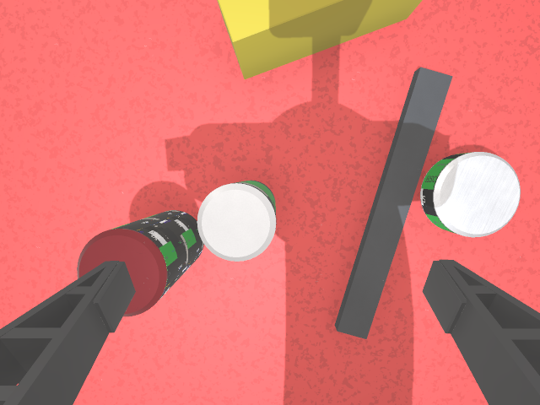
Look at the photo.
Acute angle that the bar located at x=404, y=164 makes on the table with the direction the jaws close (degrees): 74
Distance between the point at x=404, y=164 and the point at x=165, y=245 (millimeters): 246
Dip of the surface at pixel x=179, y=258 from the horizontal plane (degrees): 90
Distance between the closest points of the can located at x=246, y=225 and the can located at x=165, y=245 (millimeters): 35
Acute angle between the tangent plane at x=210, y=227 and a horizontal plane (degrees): 0
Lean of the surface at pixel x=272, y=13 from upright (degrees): 90
